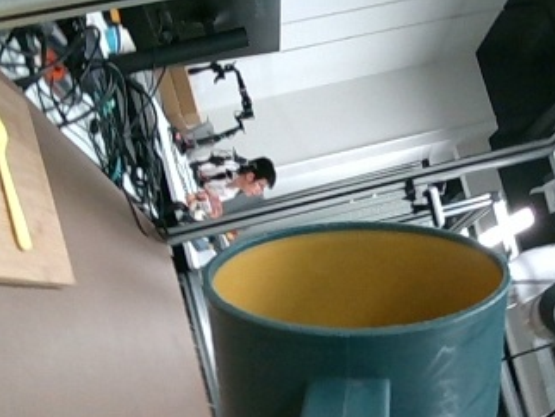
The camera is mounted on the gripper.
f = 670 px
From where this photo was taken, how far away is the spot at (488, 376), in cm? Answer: About 14.1cm
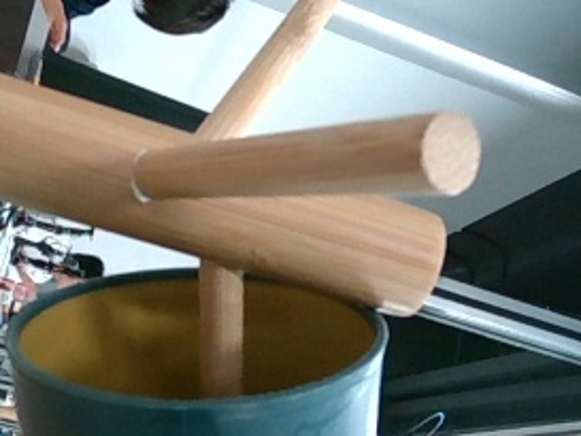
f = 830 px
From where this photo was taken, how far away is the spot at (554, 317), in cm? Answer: About 93.8cm
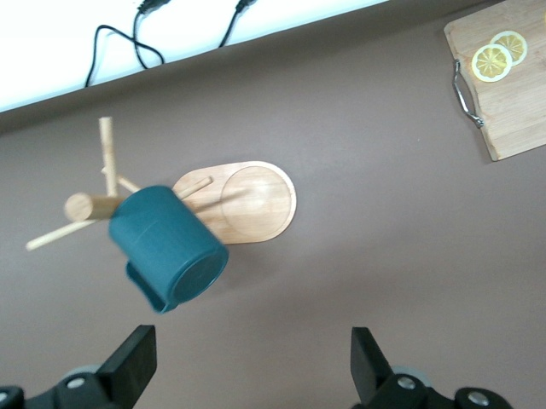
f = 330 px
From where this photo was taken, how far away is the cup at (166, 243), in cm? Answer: About 30.9cm
